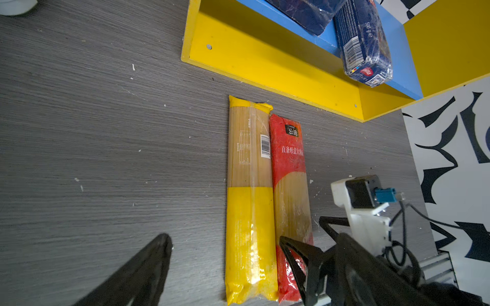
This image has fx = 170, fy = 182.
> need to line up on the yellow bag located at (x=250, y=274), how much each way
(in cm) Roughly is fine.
Right 0 cm, down 17 cm
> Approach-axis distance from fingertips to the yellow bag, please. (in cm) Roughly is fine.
8 cm
